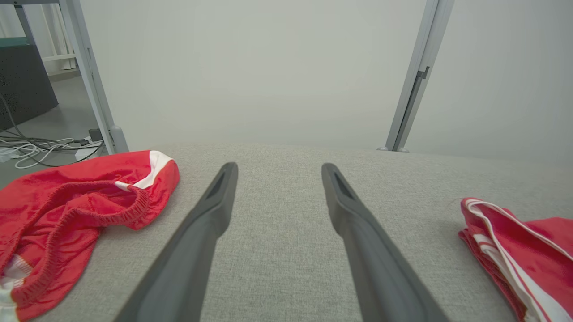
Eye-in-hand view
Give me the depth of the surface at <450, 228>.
25.3 cm.
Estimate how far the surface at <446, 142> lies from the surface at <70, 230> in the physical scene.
91.3 cm.
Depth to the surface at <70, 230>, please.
20.7 cm.
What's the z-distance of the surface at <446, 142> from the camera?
71.8 cm.
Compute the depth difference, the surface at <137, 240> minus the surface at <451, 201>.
-6.6 cm.
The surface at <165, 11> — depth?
60.7 cm.
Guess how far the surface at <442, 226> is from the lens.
25.5 cm.
